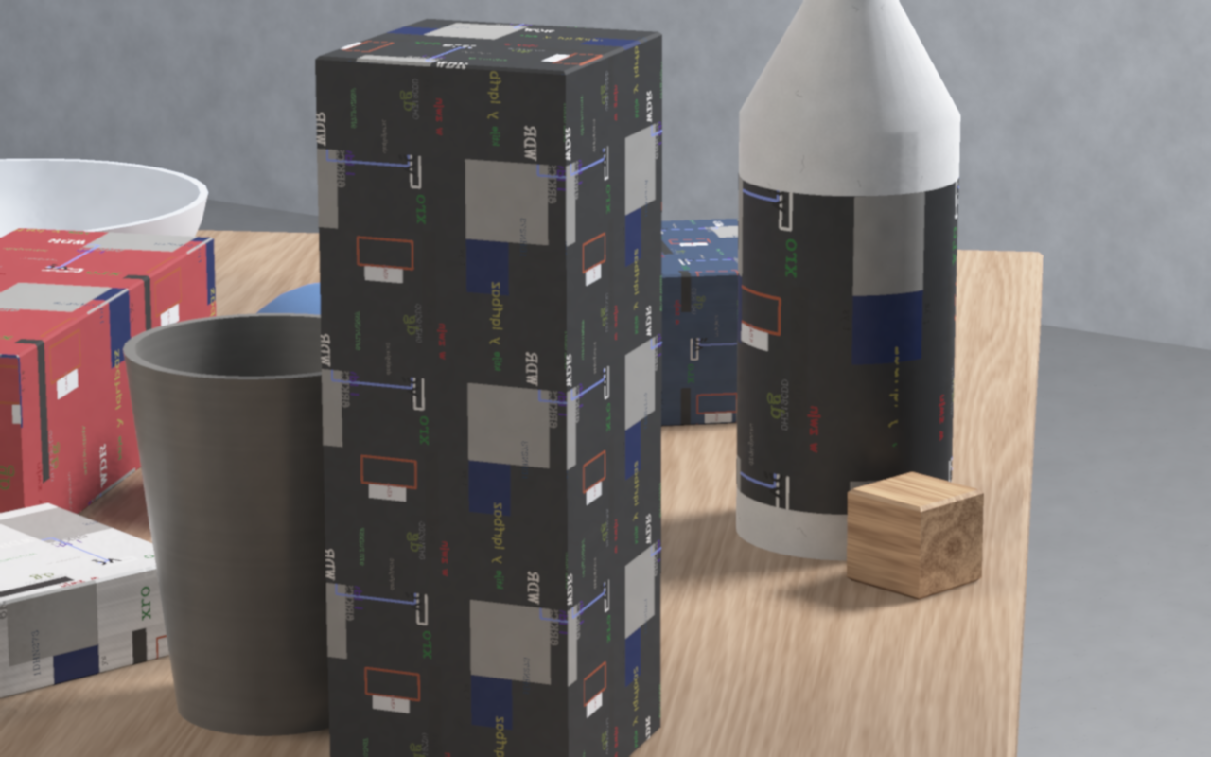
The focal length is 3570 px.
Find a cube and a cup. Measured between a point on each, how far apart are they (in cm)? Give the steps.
Cube: at (915, 535), depth ≈ 108.3 cm
Cup: at (237, 515), depth ≈ 95.0 cm
Offset in the image plane ≈ 19.2 cm
Depth offset = 108.3 − 95.0 = 13.3 cm
Straight-line distance = √(offset in the image plane² + depth offset²) = √(19.2² + 13.3²) = 23.4 cm
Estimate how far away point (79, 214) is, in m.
1.490
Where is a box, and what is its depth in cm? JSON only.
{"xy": [79, 352], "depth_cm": 117.1}
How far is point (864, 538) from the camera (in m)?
1.099
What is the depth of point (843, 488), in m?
1.122
